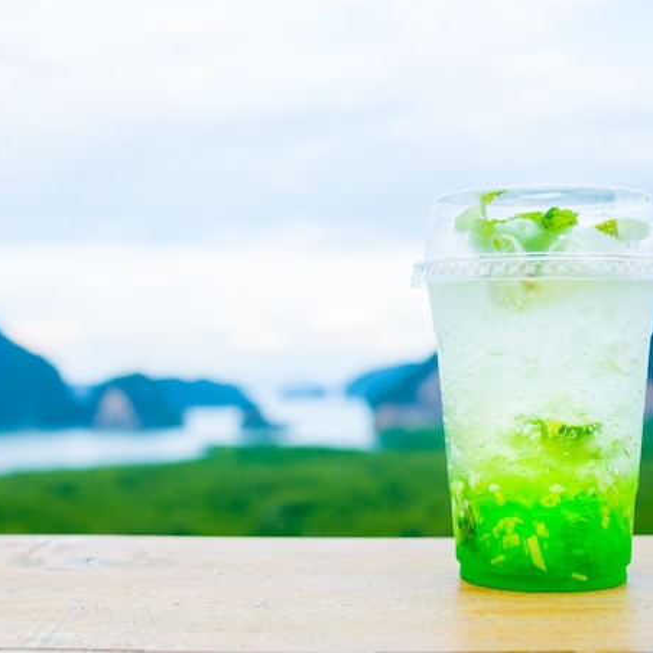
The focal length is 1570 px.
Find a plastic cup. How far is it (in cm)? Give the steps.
Location: (543, 376)
Endpoints: (543, 188), (543, 590)
Size in pixels = 590 - 188 = 402 px
Physical size ≈ 15.4 cm
Depth = focal length · physical size / size in pixels = 1570 · 15.4 / 402 = 60.1 cm
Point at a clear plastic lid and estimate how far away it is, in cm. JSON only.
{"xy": [543, 236], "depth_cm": 59.3}
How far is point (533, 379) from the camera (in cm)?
59.4
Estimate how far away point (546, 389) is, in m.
0.59
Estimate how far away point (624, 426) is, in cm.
60.2
